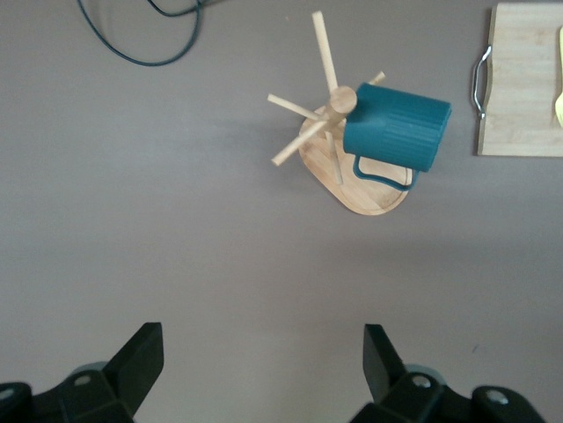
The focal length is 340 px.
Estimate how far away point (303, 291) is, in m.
0.640
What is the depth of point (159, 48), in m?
0.590
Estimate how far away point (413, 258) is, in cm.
62.3
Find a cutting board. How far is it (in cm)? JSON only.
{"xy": [519, 125], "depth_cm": 56.7}
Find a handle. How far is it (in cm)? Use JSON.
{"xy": [489, 48], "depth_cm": 55.5}
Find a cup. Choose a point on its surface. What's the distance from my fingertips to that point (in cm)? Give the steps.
Where the fingertips would meet: pixel (262, 344), depth ≈ 16.4 cm
Cup: pixel (393, 127), depth ≈ 35.0 cm
Ahead = object depth - fingertip depth = 35.0 - 16.4 = 18.6 cm
Right of the fingertips ≈ 12.3 cm
Down from the fingertips ≈ -15.3 cm
Straight-line distance = √(ahead² + right² + down²) = √(18.6² + 12.3² + (-15.3)²) = 27.0 cm
